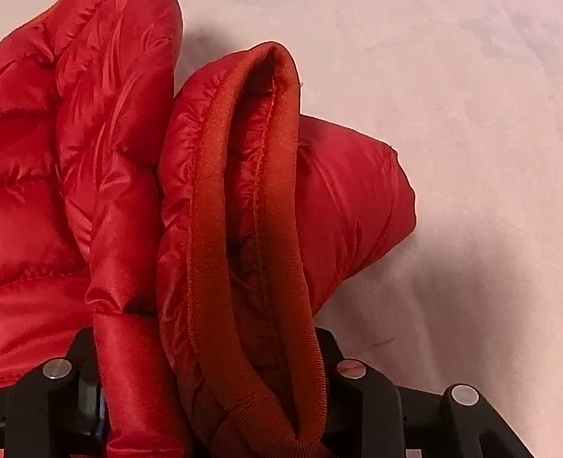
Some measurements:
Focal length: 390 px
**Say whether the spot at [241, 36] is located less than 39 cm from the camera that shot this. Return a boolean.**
True

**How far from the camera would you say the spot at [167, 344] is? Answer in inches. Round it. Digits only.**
3

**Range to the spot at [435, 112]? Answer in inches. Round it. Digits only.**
8

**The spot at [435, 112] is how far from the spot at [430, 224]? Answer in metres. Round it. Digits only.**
0.07

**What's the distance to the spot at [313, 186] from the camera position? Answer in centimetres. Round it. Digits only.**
10

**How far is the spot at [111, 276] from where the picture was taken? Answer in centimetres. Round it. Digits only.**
8

